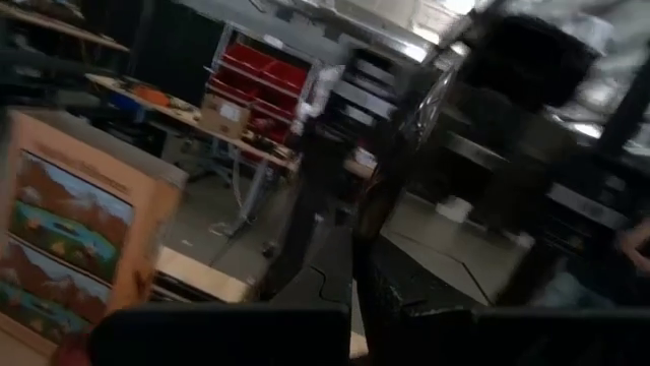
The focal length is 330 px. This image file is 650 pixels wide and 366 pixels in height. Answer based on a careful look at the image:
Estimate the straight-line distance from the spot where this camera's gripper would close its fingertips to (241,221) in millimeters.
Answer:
3124

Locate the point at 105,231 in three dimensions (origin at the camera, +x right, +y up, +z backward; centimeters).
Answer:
(-26.9, -5.5, -39.5)

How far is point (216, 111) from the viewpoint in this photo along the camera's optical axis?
2724 millimetres

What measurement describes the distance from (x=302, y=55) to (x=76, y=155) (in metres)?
4.779

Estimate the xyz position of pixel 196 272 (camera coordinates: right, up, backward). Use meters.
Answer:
(-0.295, -0.196, -0.740)

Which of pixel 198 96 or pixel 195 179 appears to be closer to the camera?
pixel 195 179

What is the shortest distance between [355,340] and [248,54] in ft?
14.660

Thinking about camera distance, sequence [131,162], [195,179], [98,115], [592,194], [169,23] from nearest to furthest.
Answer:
1. [592,194]
2. [131,162]
3. [98,115]
4. [195,179]
5. [169,23]

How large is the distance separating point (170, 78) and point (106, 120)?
1.799m

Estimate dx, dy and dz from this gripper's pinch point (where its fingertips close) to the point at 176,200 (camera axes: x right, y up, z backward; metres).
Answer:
(-0.207, 0.000, -0.319)

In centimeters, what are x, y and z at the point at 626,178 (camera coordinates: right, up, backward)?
(15.6, 0.4, -17.0)

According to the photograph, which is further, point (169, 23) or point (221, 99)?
point (169, 23)

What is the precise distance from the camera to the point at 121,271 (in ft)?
1.316

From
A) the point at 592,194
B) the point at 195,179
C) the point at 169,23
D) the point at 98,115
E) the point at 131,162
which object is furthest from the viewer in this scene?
the point at 169,23

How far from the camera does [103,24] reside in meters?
4.070

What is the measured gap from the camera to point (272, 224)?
336.0 cm

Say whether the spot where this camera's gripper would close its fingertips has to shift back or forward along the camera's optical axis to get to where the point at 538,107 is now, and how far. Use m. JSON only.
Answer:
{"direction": "forward", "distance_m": 0.084}

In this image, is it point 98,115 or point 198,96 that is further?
point 198,96

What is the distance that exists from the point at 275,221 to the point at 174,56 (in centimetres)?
266.6

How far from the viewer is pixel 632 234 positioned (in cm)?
17.1

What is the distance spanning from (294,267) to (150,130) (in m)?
2.856

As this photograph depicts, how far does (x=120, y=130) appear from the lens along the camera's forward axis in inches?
103.73

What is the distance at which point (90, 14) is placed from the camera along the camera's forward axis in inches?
155.59

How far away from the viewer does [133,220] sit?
1.262 ft

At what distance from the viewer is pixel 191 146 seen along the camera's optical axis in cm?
389.0

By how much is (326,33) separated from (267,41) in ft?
2.834

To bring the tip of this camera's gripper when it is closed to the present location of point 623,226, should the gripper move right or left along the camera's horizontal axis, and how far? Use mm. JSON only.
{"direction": "right", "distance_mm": 146}
